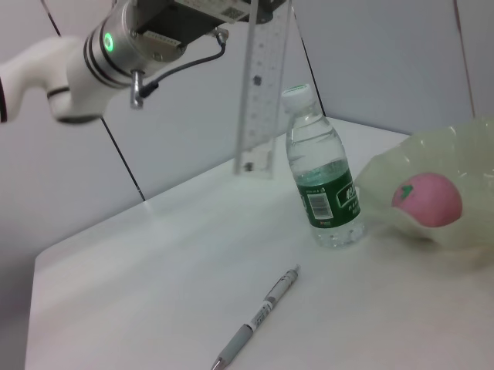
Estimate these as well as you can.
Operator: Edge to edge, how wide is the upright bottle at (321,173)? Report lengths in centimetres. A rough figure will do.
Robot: 6 centimetres.
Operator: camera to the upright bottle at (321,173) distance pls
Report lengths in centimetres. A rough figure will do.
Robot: 48 centimetres.
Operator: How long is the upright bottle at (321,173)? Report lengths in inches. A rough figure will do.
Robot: 7 inches.
